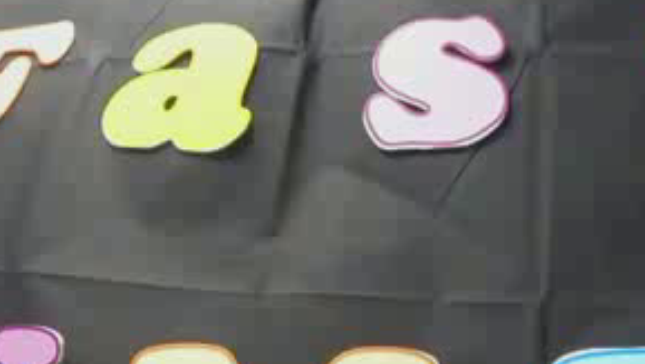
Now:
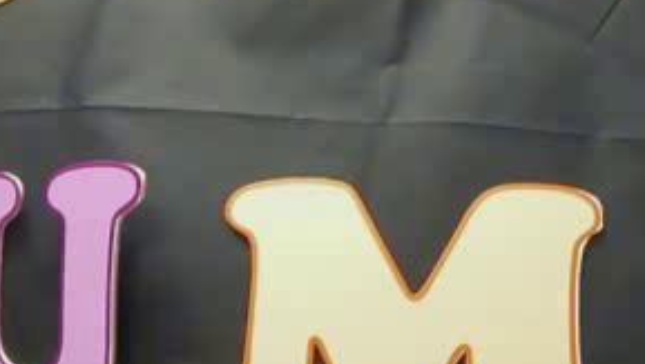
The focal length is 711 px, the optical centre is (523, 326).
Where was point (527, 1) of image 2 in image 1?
[385, 173]
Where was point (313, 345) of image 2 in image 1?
out of view
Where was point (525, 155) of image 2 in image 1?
[376, 319]
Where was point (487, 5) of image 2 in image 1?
[351, 179]
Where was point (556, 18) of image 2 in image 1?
[409, 189]
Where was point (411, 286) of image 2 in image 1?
out of view
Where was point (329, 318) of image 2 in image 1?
out of view
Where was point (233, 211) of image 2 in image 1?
out of view
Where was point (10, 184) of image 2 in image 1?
out of view
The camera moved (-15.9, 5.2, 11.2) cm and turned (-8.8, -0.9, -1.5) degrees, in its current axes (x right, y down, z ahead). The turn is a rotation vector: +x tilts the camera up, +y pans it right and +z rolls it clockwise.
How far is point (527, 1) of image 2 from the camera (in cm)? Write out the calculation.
Same point in image 1: (385, 173)
Lens distortion: too large to triangulate
Depth by eye ≈ 70.4 cm
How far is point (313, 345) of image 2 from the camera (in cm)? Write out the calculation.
Same point in image 1: out of view, so can't triangulate
Depth by eye ≈ 63.0 cm
